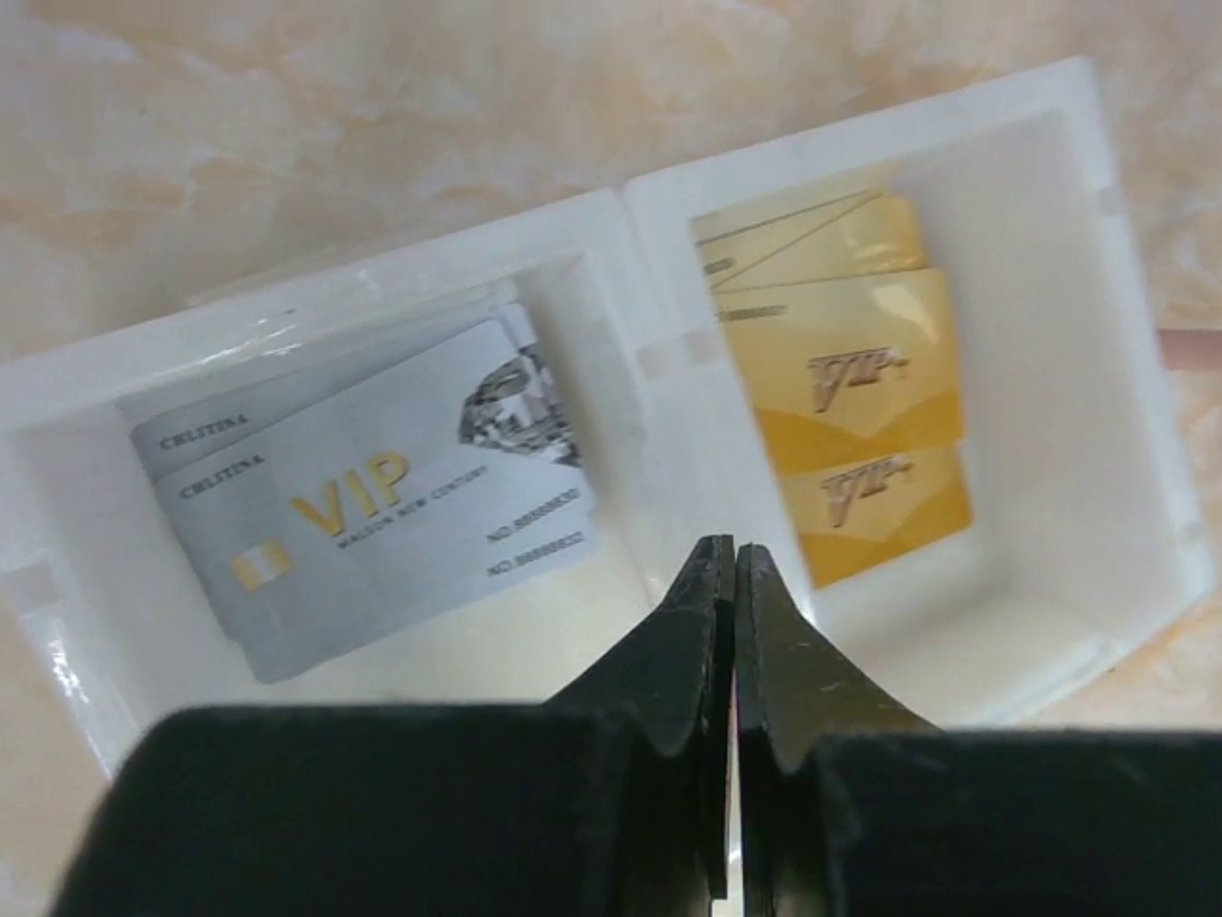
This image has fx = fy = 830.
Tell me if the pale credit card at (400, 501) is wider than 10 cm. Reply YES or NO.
NO.
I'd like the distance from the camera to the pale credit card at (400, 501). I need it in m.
0.200 m.
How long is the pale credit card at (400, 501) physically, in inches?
3.6 in.
